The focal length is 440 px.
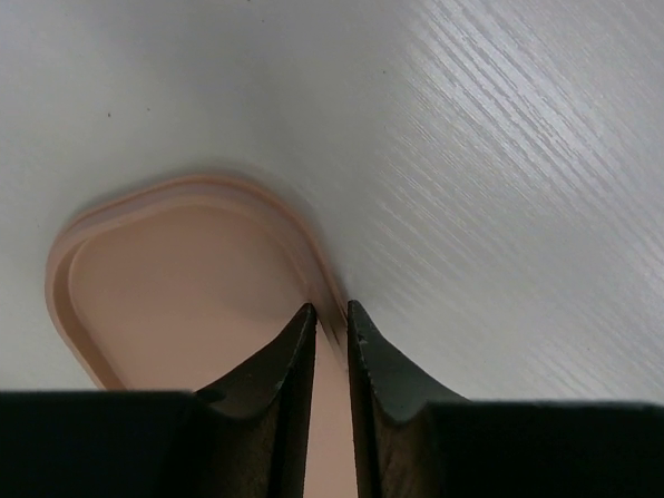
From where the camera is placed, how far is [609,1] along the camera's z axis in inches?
4.28

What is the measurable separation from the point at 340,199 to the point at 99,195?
7.8 centimetres

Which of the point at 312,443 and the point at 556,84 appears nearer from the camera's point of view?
the point at 556,84

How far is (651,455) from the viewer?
0.031 meters

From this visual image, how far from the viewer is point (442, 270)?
0.143m

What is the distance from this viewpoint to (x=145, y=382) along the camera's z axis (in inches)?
6.83

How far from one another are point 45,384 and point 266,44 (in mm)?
160

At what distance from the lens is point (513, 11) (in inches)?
4.39

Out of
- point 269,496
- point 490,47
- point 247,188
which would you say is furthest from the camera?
point 247,188

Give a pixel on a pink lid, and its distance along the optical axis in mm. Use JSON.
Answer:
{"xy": [173, 290], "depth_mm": 154}

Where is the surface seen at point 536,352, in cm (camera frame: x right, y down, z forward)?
(7.3, 3.7, 15.3)

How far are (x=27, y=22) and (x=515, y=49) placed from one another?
135 millimetres

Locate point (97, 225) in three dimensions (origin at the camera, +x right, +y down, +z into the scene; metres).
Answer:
(-0.077, -0.008, 0.145)

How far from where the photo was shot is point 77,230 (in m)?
0.146

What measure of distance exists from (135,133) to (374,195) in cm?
7.5

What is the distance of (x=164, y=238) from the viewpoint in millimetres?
146

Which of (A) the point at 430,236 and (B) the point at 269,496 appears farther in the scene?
(A) the point at 430,236

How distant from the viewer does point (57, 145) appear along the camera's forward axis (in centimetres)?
13.6
